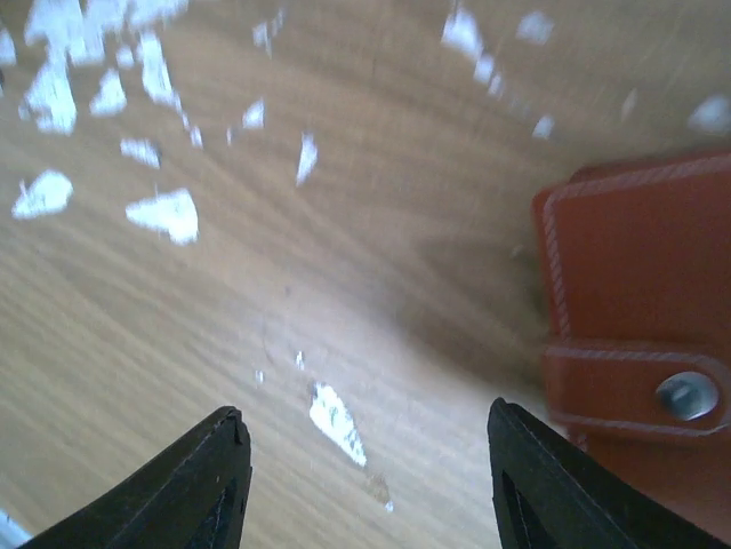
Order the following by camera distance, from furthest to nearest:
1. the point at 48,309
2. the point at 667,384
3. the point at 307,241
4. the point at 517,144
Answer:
the point at 48,309
the point at 307,241
the point at 517,144
the point at 667,384

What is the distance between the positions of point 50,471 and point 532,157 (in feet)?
0.778

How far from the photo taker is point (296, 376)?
15.3cm

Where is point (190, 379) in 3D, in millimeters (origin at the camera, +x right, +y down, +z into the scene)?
(-67, 39, 169)

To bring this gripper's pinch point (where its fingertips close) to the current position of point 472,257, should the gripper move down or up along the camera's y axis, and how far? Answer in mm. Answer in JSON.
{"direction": "up", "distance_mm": 38}

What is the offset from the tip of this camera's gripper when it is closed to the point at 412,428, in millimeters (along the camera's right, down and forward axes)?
(14, 15, 45)

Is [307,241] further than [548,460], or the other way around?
[307,241]

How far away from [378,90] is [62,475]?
0.211m

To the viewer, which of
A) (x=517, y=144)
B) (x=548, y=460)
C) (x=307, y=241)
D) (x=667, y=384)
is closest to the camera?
(x=548, y=460)

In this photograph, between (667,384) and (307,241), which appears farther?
(307,241)

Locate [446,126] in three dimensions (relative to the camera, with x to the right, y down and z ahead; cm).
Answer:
(2.3, -4.4, 13.0)

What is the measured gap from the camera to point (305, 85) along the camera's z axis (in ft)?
0.470

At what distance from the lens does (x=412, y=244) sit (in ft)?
0.447

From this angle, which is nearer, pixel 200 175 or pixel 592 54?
pixel 592 54

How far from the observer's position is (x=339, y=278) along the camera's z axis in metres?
0.145

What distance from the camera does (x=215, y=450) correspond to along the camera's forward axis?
0.260ft

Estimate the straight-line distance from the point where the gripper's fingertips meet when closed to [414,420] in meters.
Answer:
0.049

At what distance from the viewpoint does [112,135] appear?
172 mm

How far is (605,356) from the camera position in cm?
10.4

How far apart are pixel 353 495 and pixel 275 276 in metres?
0.079

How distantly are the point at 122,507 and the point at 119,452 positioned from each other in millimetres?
153

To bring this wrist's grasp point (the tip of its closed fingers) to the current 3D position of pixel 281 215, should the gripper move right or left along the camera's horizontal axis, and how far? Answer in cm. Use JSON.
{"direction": "left", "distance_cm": 2.9}

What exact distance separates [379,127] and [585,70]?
0.058m

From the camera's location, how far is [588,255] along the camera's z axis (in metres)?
0.106

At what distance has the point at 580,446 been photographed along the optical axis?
112 millimetres

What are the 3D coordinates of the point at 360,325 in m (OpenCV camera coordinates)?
(-0.002, 0.016, 0.144)

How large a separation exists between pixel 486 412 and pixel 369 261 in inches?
2.27
